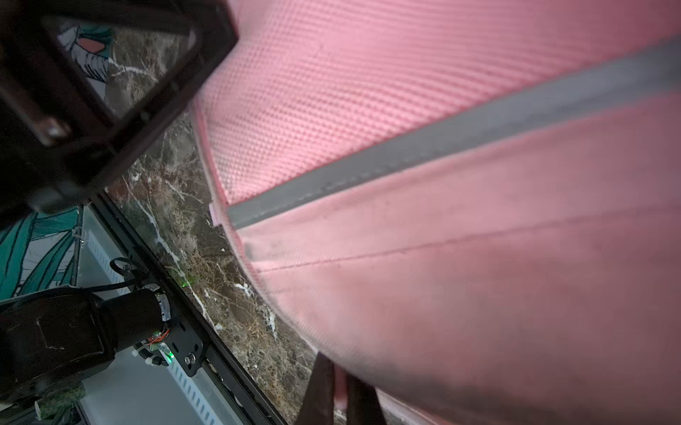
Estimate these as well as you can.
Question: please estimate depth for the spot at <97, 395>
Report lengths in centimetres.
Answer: 52.6 centimetres

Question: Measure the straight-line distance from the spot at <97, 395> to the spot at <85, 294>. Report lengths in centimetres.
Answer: 45.3 centimetres

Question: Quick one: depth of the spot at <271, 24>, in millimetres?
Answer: 75 millimetres

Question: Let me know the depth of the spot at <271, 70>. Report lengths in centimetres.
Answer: 7.6 centimetres

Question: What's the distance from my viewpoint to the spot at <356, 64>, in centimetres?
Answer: 6.6 centimetres

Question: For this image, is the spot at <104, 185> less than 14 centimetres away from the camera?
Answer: yep

